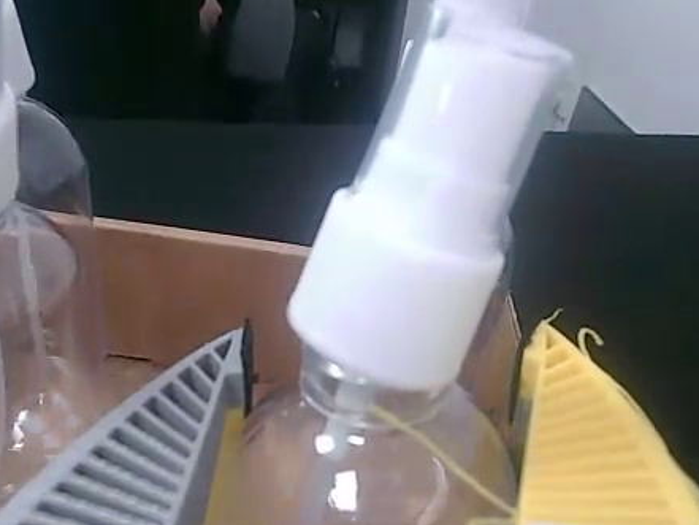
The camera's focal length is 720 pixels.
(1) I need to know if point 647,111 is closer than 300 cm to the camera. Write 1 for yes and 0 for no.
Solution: 1
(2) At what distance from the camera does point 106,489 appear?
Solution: Around 8.7 cm
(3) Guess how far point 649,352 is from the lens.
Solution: Around 28.6 cm
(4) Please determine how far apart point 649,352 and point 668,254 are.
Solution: Around 7.4 cm
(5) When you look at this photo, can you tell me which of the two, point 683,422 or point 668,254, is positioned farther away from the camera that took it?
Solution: Point 668,254
